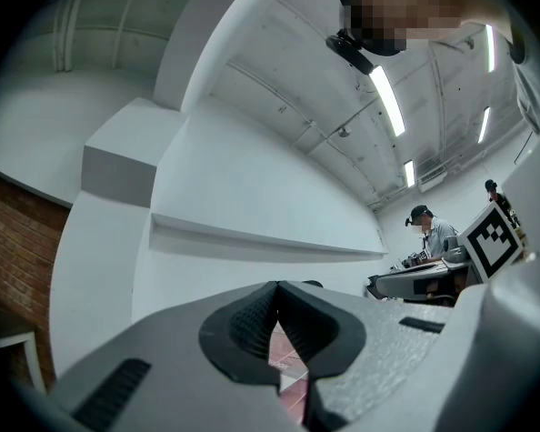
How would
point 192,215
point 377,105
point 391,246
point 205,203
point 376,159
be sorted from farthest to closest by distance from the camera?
point 391,246, point 376,159, point 377,105, point 205,203, point 192,215

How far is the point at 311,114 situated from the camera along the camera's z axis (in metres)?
1.81

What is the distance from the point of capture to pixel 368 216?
357.0cm

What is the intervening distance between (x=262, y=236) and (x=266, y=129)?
1.62 m

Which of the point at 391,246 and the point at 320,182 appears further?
the point at 391,246

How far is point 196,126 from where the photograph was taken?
1.00 meters

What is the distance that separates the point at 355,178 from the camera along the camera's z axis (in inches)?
114.92

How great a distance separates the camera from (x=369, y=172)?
2.98m

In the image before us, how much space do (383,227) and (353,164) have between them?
132.63 inches

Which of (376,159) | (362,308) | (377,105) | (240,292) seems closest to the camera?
(362,308)

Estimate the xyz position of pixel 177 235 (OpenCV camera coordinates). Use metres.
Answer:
(-0.563, 0.117, 0.750)

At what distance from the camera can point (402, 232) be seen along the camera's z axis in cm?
363.1

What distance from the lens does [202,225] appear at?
739 millimetres

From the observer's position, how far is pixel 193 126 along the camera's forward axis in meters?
0.98

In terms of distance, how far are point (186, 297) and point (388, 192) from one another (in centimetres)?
555.6

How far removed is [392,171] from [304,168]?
120.58 inches

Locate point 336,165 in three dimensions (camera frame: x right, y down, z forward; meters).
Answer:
(1.374, -1.054, 2.558)

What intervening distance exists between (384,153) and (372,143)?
1.813 feet

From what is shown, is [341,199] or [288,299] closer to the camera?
[288,299]

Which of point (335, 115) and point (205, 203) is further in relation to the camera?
point (335, 115)

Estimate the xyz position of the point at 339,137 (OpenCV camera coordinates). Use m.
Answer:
(1.296, -1.472, 2.193)

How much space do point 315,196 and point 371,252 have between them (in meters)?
2.09

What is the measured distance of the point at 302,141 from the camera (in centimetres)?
206.7
